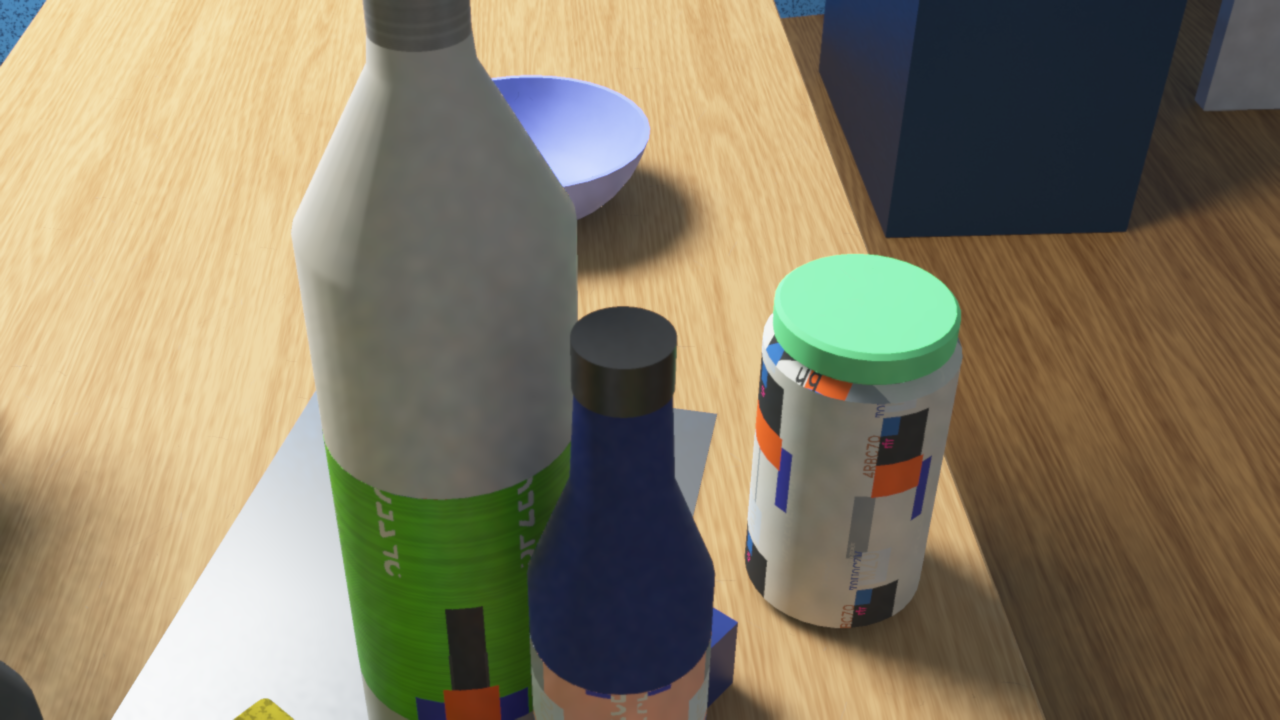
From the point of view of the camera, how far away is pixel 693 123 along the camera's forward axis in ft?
3.25

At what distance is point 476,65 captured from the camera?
1.307 ft

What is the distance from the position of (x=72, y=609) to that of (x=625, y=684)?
306 mm

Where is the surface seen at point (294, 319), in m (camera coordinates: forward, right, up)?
(0.789, -0.197, 0.023)

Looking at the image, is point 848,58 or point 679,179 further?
point 848,58

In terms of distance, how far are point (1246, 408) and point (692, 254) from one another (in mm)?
1716

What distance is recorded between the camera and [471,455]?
434 millimetres

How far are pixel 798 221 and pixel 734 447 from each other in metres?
0.23

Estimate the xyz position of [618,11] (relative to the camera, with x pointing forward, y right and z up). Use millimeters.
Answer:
(1150, -18, 290)

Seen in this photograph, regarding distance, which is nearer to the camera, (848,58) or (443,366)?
(443,366)

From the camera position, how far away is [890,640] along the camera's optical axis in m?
0.60

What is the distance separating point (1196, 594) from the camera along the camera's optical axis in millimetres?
1929

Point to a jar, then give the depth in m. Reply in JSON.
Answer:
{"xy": [850, 437], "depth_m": 0.537}

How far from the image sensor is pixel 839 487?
55.3 centimetres

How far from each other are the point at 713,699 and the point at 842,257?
0.19 m

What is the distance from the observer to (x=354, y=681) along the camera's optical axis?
1.901 feet

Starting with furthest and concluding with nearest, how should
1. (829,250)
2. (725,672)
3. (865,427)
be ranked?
(829,250) → (725,672) → (865,427)

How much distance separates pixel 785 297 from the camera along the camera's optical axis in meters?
0.55
